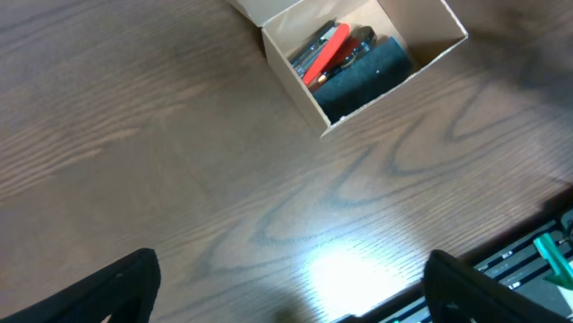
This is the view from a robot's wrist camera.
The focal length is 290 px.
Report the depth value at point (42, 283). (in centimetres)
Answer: 40 cm from the camera.
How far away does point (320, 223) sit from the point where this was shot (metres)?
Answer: It's 0.41 m away.
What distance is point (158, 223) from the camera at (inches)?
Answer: Looks like 16 in.
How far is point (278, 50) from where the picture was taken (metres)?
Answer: Its depth is about 0.32 m.
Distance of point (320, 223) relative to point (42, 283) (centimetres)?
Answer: Straight line: 39 cm.
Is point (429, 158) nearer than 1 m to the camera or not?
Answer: yes
